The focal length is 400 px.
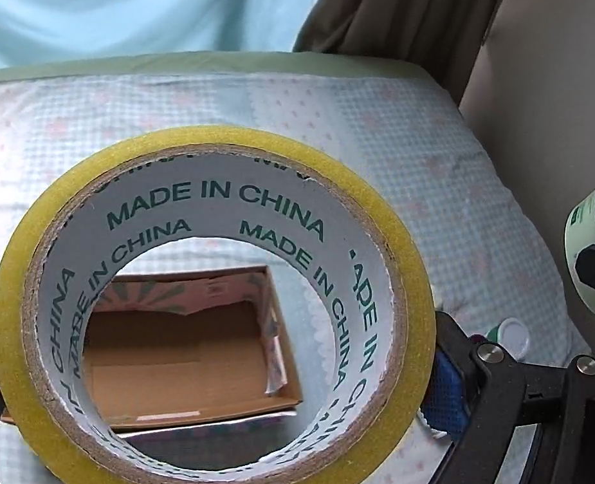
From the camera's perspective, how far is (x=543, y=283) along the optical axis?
663 millimetres

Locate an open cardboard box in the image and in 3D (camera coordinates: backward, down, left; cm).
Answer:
(189, 358), at (-47.7, 15.2, 12.9)

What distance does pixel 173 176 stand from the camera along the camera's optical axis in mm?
100

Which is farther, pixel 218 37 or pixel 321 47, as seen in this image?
pixel 218 37

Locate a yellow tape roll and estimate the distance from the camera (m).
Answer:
(99, 384), 0.427 m

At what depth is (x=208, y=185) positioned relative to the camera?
106 millimetres

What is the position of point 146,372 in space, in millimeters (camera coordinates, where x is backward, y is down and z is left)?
(-452, 171, 177)

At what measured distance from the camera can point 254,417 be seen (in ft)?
1.24

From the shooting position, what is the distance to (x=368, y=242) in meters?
0.10

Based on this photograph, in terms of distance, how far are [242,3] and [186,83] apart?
37.7cm

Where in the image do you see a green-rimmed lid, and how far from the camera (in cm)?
[507, 336], 53.6 cm

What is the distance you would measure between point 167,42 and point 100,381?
2.903ft

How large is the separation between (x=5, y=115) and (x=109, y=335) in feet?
1.58

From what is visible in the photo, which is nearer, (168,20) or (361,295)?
(361,295)

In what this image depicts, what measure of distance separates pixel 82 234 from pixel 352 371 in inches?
3.03

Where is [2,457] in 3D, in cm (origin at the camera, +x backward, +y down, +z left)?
(-33.7, 29.6, 33.0)

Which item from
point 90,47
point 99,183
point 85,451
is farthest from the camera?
point 90,47

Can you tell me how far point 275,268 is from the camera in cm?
57.3

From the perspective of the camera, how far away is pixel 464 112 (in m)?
1.05

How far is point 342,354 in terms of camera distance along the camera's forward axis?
112mm
